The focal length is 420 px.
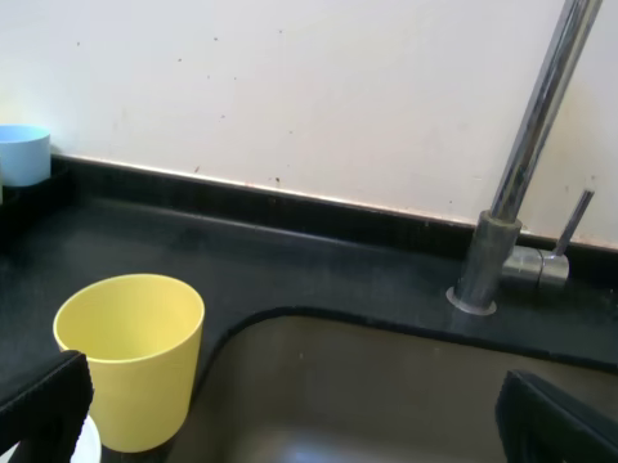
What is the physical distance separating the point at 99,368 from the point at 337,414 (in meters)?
0.180

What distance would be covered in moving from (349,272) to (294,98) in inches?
7.74

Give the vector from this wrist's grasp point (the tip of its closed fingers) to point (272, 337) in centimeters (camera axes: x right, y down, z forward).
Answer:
(-2.9, 5.8, 27.3)

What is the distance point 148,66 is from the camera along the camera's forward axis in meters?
0.462

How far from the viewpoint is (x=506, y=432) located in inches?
3.77

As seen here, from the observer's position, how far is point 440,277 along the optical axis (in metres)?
0.454

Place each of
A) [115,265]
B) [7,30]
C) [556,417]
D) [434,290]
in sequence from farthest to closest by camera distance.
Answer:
[7,30], [434,290], [115,265], [556,417]

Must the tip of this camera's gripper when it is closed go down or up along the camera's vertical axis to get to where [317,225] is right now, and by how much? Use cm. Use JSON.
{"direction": "up", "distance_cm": 4.2}

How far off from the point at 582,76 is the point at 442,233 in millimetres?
203

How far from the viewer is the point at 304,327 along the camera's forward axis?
380 mm

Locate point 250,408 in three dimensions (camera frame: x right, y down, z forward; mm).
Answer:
(-44, 134, 315)

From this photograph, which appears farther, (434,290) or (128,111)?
(128,111)

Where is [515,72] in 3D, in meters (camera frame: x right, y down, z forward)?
(0.205, -0.158, 0.425)

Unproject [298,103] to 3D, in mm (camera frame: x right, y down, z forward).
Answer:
(-12, -139, 460)

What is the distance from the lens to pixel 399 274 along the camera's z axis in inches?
17.74

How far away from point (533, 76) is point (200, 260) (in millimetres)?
382

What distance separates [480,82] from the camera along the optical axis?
432 mm

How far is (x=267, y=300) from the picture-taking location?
0.384 meters

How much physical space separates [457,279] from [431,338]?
0.104 metres

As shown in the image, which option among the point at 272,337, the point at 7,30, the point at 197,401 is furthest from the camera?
the point at 7,30

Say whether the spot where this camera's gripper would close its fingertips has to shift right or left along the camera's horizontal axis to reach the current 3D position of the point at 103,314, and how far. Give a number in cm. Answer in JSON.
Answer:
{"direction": "left", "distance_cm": 12.0}

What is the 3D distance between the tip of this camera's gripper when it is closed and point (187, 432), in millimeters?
205

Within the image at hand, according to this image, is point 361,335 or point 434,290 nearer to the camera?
point 361,335

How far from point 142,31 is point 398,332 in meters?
0.407

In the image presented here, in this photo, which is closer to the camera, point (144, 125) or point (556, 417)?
point (556, 417)

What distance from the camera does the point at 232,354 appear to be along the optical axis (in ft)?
1.107

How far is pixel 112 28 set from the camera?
449mm
